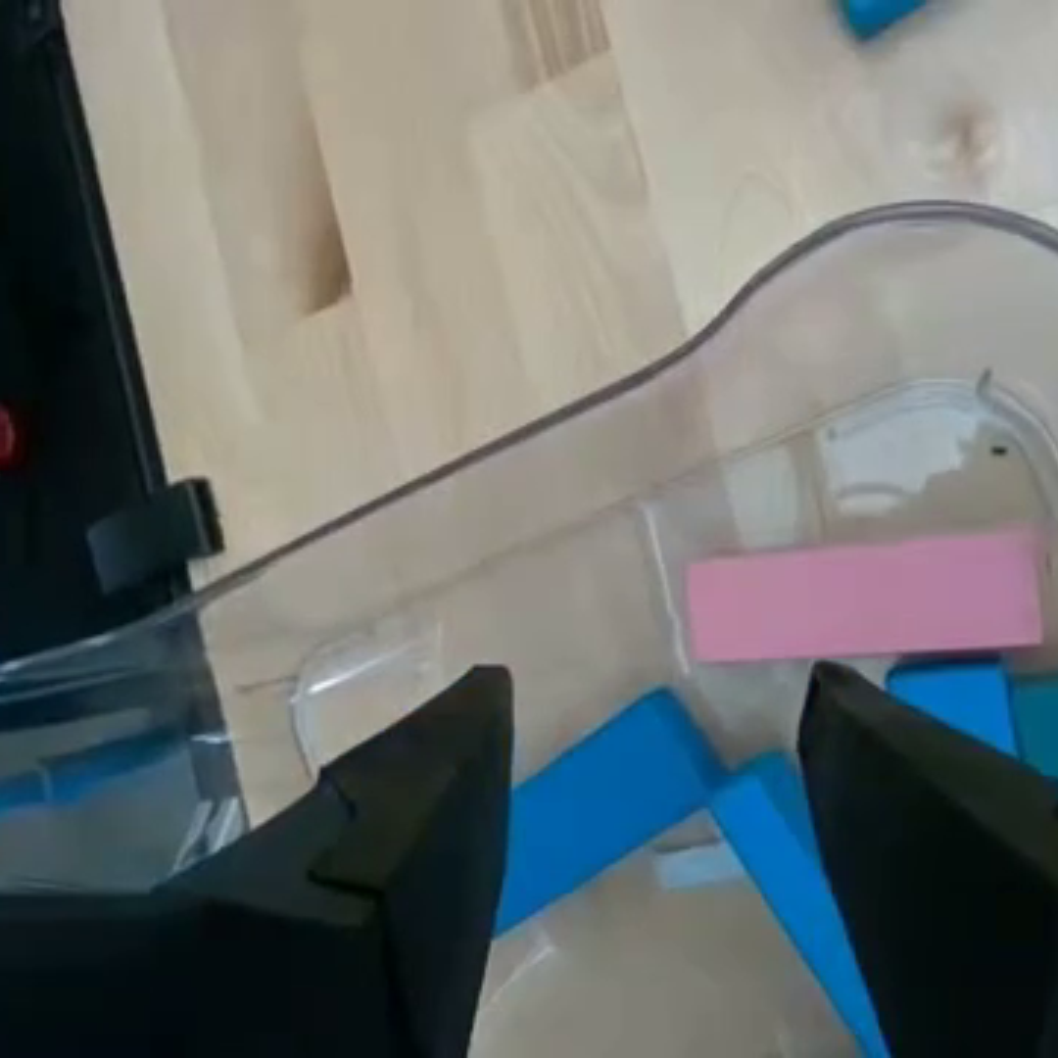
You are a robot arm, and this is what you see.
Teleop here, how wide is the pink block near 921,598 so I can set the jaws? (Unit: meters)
0.023 meters

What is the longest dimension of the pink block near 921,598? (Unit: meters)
0.075 meters

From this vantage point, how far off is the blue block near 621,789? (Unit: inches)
9.3 inches

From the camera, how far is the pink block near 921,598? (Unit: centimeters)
20.3 centimeters

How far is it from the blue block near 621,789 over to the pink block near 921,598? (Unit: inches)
3.4 inches

